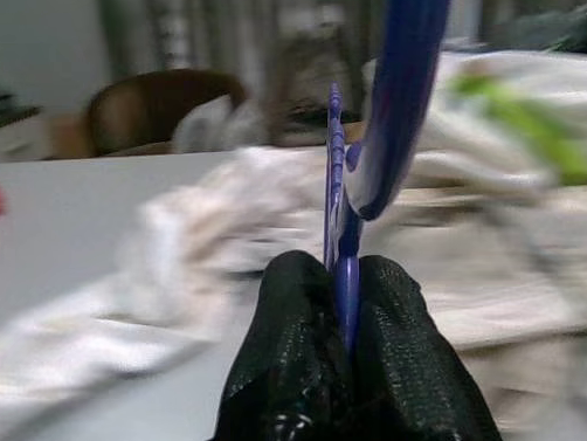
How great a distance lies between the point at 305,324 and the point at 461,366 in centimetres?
2.3

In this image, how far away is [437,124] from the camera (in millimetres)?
368

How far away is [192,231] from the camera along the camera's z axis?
1.227 ft

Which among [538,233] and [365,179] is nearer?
[365,179]

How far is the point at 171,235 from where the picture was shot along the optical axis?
36.5 centimetres

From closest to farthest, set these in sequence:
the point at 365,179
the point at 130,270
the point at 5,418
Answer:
the point at 365,179
the point at 5,418
the point at 130,270

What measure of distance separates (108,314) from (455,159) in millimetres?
267

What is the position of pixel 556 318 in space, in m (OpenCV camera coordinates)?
(0.143, 0.053, 0.253)

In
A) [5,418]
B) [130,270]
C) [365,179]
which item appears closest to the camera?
[365,179]

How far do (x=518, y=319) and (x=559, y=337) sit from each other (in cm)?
2.4

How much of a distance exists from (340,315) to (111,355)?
0.862 feet

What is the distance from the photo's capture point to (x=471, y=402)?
59 millimetres

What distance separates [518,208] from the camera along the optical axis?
11.46 inches

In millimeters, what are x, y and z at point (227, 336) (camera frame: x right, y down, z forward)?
(-47, 84, 342)

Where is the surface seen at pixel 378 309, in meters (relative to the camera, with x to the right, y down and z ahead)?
(0.014, 0.014, 0.074)

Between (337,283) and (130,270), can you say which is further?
(130,270)

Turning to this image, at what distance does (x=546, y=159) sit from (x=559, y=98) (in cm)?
5.0

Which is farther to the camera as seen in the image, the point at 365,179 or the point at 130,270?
the point at 130,270

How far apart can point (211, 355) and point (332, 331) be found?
27.3 cm

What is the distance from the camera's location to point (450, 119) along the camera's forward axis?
1.207ft

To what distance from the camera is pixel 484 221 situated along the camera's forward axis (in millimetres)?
297

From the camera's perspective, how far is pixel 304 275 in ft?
0.269

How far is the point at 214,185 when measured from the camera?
43.7 cm
